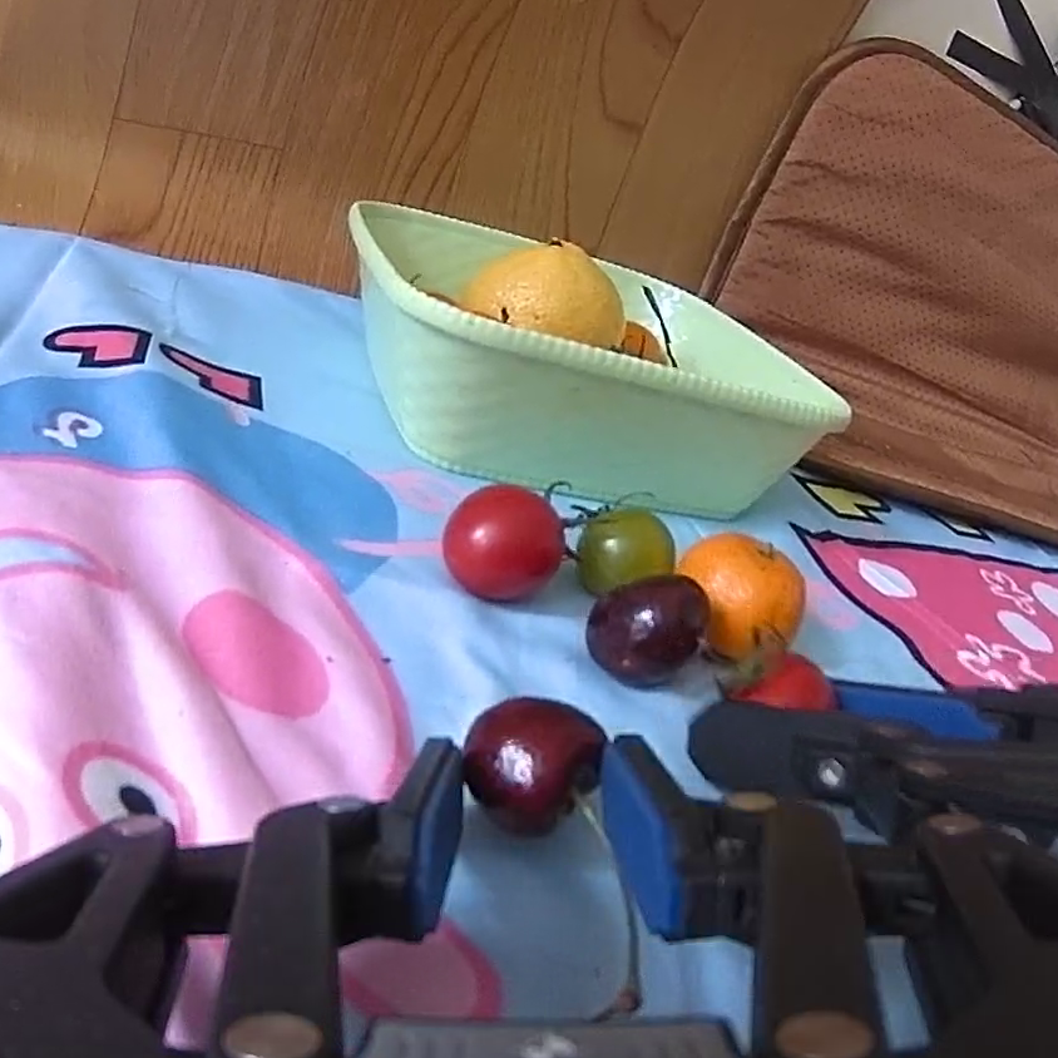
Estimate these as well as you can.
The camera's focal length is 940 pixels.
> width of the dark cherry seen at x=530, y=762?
22 mm.
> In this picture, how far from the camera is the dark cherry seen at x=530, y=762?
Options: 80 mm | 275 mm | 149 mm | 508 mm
149 mm
